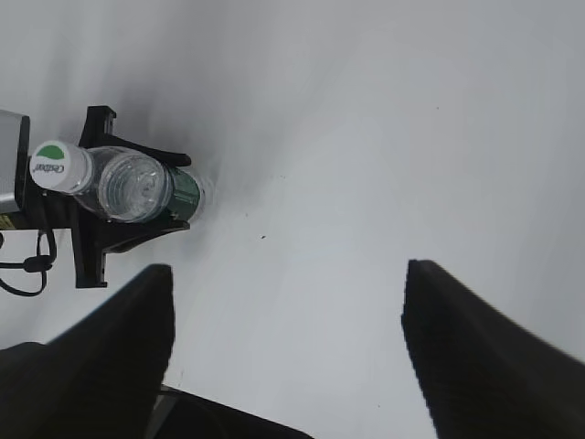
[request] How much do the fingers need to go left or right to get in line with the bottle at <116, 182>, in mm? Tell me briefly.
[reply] Roughly 122 mm to the left for the bottle at <116, 182>.
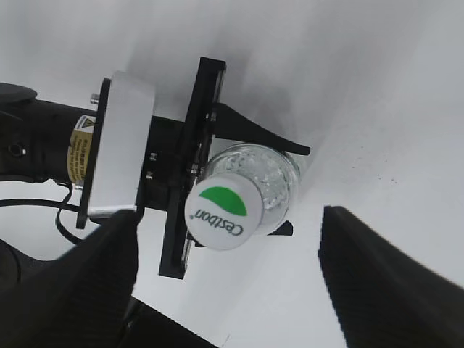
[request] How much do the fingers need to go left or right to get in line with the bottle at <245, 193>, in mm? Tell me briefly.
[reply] Roughly 7 mm to the right for the bottle at <245, 193>.
